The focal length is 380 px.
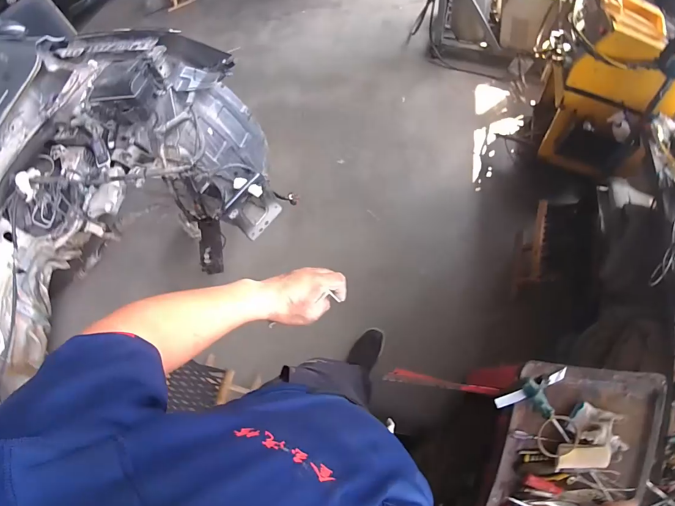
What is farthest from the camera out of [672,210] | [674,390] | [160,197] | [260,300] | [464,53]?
[464,53]

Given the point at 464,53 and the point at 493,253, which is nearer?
the point at 493,253

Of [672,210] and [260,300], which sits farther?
[672,210]

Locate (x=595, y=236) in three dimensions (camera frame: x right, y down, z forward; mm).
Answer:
(1015, -54, 1225)

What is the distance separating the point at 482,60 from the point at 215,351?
2.150 metres

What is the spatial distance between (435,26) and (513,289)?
153.4cm

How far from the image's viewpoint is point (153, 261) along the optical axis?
5.133 feet

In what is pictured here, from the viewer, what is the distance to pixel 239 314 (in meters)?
0.485

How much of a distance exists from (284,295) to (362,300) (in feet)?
3.584

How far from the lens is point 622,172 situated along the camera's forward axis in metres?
1.312

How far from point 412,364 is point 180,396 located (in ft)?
2.956

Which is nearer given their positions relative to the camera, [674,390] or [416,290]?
[674,390]

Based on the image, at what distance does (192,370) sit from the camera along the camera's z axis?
1.226 meters

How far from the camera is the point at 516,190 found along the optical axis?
1539mm

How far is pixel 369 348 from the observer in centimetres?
140.1

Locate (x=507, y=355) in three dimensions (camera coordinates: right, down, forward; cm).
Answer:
(66.4, 41.6, 133.7)

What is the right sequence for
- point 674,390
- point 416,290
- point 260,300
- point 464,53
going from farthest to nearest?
point 464,53 > point 416,290 > point 674,390 > point 260,300

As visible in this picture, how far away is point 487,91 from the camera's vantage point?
1786mm

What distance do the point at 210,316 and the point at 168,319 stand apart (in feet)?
0.215

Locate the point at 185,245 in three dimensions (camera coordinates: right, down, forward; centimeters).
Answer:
(-69.3, -2.9, 160.5)

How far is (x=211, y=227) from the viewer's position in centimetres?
128.8

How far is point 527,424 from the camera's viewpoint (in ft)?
2.005

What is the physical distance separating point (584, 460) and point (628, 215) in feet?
3.298
